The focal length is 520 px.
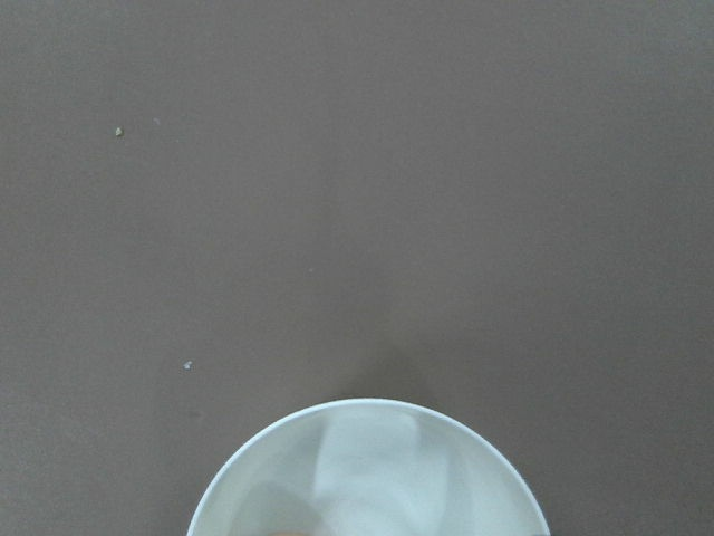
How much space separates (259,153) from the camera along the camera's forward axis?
0.711ft

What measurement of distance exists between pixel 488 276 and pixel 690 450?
0.110 meters

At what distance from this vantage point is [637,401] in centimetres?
21.4

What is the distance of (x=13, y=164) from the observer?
0.708ft

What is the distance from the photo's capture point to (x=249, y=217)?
21.6 centimetres

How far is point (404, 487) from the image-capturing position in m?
0.210

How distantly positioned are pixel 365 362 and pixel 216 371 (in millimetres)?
61

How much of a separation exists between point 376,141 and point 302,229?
0.048 metres

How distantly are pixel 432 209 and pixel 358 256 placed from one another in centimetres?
3.6

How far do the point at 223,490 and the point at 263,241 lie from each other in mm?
96

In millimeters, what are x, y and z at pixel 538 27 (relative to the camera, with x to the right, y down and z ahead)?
(77, -103, 220)

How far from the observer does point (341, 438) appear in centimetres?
21.1

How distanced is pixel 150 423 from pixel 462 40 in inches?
8.09

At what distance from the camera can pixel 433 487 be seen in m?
0.209

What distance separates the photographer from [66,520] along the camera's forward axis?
0.210 metres

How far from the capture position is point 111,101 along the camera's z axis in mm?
217

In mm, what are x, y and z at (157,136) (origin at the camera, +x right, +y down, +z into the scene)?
(-83, -56, 217)

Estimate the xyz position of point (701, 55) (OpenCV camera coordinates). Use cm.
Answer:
(14.6, -9.2, 22.0)
